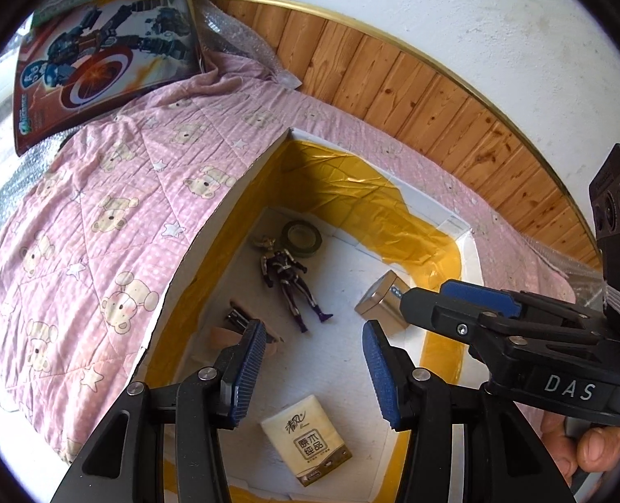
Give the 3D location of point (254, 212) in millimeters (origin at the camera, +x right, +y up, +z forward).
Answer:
(-57, 40, 251)

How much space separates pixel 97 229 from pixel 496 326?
356 mm

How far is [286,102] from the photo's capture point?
1.569 feet

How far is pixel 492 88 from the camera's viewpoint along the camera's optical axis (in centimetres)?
36.8

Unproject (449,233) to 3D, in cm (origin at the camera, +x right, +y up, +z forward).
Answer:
(15.6, 2.1, 25.3)

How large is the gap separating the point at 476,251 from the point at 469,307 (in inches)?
6.33

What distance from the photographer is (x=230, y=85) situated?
0.439 m

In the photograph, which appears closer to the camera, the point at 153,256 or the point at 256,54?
the point at 153,256

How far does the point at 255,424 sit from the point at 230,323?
9.6 centimetres

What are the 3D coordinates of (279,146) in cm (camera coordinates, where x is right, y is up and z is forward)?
(-2.7, 9.6, 21.5)

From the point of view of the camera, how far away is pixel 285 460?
5.99 inches

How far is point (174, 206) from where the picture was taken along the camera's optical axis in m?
0.270

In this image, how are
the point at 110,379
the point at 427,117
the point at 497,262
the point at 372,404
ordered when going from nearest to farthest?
the point at 110,379 < the point at 372,404 < the point at 497,262 < the point at 427,117

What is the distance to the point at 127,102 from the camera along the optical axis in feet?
1.064

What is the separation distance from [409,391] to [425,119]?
24.14 inches

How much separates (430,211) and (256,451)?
0.948 ft

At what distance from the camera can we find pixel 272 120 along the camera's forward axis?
42.2 centimetres

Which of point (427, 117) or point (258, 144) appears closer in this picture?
point (258, 144)

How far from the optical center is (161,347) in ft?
0.420

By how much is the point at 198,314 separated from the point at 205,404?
14.2cm

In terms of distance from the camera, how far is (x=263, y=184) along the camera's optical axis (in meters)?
0.232

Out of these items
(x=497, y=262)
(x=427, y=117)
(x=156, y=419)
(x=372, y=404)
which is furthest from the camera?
(x=427, y=117)
